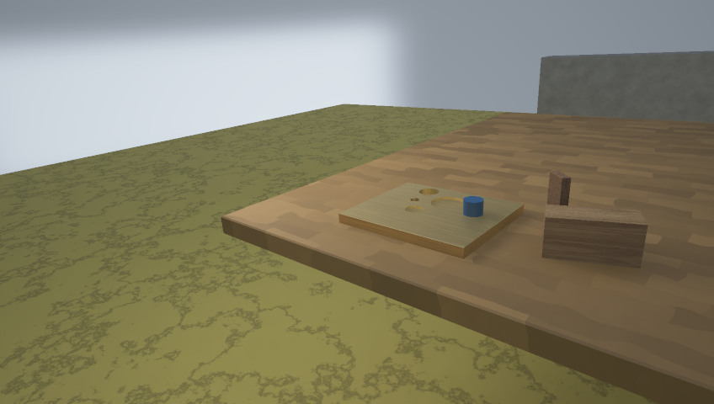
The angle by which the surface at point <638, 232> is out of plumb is 0°.
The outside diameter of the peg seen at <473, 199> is 0.026 metres.
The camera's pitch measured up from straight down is 70°.
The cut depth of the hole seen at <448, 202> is 0.004 metres.
